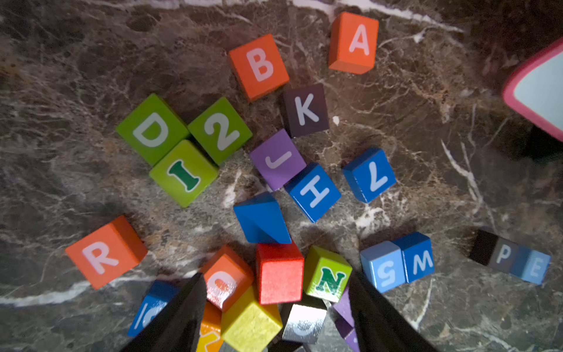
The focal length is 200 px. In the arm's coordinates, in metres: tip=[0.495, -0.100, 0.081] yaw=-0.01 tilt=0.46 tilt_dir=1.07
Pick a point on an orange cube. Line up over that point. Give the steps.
Orange cube: pixel (354, 28)
Spot straight below the gripper: (264, 248)
Offset right in the picture ≈ 0.065 m
Offset up in the picture ≈ 0.139 m
Picture right, in the arm's axes = (cos(yaw), sin(yaw)) = (cos(-0.01), sin(-0.01)) = (1.000, -0.010)
Picture up, in the arm's axes = (-sin(yaw), cos(yaw)) = (0.010, 1.000)
Move = offset right · picture right + offset up · picture up = 0.065 · (1.000, -0.010) + 0.139 · (0.010, 1.000) = (0.066, 0.138) m
Goal = tip + move = (0.495, -0.100) + (0.066, 0.138) = (0.561, 0.038) m
Length of the move = √(0.066² + 0.138²) = 0.153 m
Lined up before moving (within 0.02 m)? 0.153 ≥ 0.02, so no
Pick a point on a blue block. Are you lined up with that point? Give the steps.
Blue block: pixel (368, 174)
Spot straight below the gripper: (264, 248)
Offset right in the picture ≈ 0.081 m
Offset up in the picture ≈ 0.044 m
Picture right, in the arm's axes = (cos(yaw), sin(yaw)) = (cos(-0.01), sin(-0.01)) = (1.000, -0.010)
Picture up, in the arm's axes = (-sin(yaw), cos(yaw)) = (0.010, 1.000)
Move = offset right · picture right + offset up · picture up = 0.081 · (1.000, -0.010) + 0.044 · (0.010, 1.000) = (0.081, 0.043) m
Goal = tip + move = (0.495, -0.100) + (0.081, 0.043) = (0.576, -0.057) m
Length of the move = √(0.081² + 0.043²) = 0.092 m
Lined up (within 0.02 m)? 0.092 ≥ 0.02, so no
